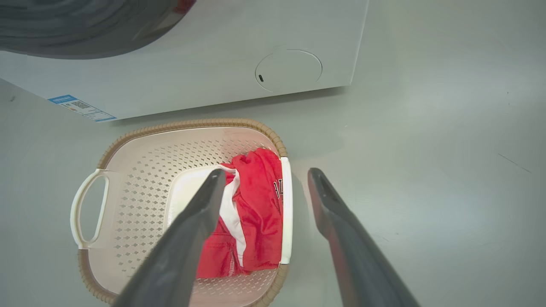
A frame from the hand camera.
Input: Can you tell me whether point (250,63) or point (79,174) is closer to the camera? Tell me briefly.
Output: The closer one is point (250,63).
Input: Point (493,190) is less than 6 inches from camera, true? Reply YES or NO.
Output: NO
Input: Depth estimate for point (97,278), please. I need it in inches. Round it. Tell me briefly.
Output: Maybe 11 inches.
